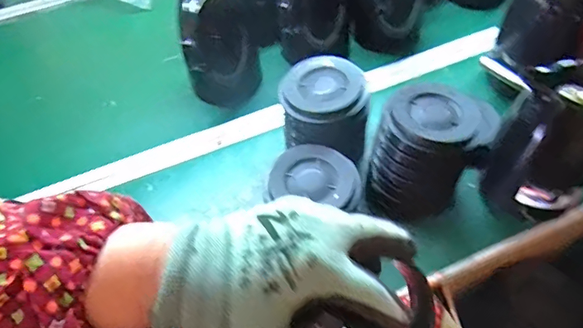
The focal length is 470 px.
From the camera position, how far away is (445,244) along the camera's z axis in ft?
2.049

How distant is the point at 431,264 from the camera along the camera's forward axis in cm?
61.3

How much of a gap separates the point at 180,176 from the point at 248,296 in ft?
1.758

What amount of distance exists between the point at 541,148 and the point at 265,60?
0.484 metres

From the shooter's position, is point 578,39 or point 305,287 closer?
point 305,287

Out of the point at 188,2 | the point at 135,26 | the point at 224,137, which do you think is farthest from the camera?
the point at 135,26

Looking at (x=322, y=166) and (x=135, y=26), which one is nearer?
(x=322, y=166)

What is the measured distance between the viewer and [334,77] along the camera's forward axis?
0.664 metres

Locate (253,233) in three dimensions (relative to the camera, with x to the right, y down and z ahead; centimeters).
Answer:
(-2.0, 3.7, 25.4)

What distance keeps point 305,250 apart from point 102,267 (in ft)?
0.370

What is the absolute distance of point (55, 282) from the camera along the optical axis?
0.781 feet

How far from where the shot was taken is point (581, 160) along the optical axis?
1.841 feet

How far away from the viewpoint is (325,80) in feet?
2.170

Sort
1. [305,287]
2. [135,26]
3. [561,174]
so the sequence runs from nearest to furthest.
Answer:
1. [305,287]
2. [561,174]
3. [135,26]

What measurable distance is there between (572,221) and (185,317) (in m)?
0.603

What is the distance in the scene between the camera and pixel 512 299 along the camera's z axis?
74.7cm

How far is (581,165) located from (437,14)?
19.49 inches

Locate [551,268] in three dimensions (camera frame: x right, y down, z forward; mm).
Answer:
(401, 161, 725)

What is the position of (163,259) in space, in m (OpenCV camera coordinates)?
(-0.070, 0.052, 0.259)

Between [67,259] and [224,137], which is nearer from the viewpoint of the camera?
[67,259]

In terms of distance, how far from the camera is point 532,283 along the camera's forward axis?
737 millimetres

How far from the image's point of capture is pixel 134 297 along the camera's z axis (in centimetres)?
25.8

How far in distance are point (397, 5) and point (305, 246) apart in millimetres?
688
